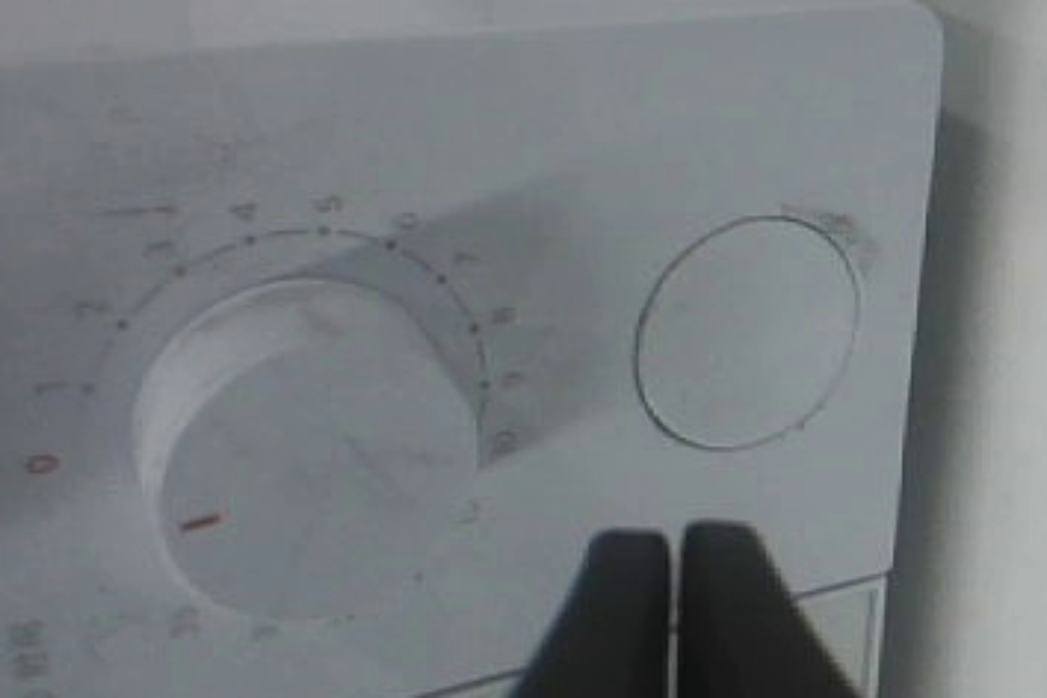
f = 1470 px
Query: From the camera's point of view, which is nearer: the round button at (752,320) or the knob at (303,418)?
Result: the knob
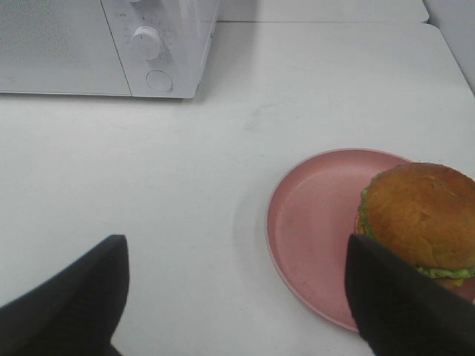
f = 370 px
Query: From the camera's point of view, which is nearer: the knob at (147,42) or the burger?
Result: the burger
